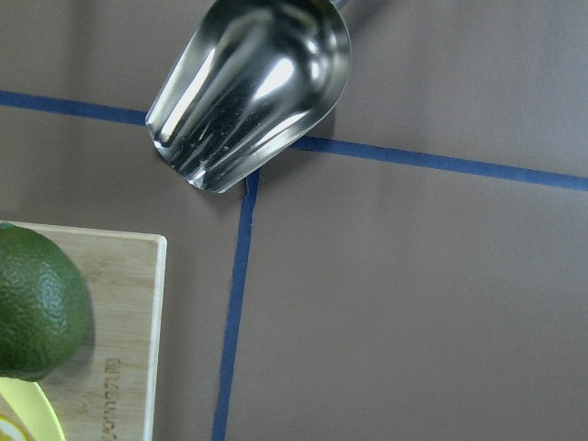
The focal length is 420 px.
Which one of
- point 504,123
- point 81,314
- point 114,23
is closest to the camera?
point 81,314

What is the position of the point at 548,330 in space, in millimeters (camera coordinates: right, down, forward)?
(199, 87, 332)

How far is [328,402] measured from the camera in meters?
0.32

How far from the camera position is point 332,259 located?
31.5 cm

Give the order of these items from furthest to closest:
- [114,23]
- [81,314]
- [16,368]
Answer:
[114,23]
[81,314]
[16,368]

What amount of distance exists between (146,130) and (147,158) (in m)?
0.02

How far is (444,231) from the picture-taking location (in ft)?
1.05

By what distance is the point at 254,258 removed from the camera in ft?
1.02

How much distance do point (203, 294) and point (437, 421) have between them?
0.20 m

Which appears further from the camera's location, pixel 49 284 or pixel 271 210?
pixel 271 210

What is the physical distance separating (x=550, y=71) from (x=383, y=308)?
8.66 inches

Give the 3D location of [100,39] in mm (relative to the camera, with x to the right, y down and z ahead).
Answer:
(-135, -124, 294)

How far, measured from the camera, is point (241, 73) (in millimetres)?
281

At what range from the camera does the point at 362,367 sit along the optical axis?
0.32m

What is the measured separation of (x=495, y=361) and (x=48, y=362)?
1.021 feet

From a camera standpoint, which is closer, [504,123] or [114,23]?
[114,23]

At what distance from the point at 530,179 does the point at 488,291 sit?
9.2 cm

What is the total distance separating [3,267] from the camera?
231 millimetres

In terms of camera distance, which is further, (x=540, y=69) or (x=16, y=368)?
(x=540, y=69)

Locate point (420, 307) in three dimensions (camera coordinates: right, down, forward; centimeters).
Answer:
(9.5, 6.7, 32.3)

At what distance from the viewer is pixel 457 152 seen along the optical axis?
0.32 metres

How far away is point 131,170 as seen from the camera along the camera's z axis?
30.0cm

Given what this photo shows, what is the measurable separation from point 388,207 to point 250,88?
130 mm
